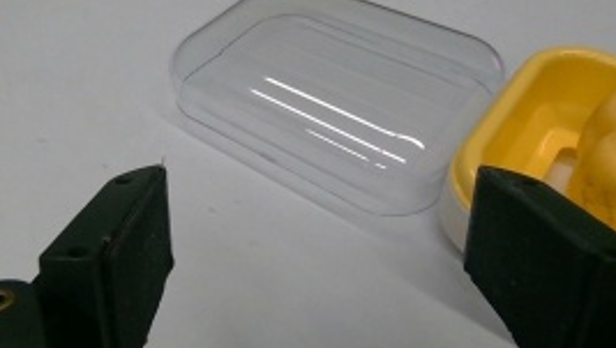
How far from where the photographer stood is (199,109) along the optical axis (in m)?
0.226

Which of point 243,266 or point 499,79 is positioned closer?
point 243,266

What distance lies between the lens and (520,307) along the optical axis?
0.086m

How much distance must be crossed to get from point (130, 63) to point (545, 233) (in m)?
0.221

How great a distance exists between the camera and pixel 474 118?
0.221 meters

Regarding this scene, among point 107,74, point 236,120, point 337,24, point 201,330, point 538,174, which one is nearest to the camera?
point 201,330

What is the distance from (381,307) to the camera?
0.163 m

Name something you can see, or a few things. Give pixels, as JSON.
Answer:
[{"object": "clear lid", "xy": [337, 88]}]

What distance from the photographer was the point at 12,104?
22.8 centimetres

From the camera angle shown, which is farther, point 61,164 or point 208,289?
point 61,164

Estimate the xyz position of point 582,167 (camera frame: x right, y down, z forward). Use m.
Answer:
(0.084, -0.002, 0.160)

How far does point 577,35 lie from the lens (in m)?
0.260

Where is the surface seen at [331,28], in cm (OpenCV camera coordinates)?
(1.1, -7.6, 26.6)

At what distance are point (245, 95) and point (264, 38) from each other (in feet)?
0.150

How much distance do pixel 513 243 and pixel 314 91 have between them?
15.7cm

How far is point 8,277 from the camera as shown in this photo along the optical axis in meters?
0.169

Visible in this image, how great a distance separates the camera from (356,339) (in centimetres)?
15.6

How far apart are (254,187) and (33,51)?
0.509 feet
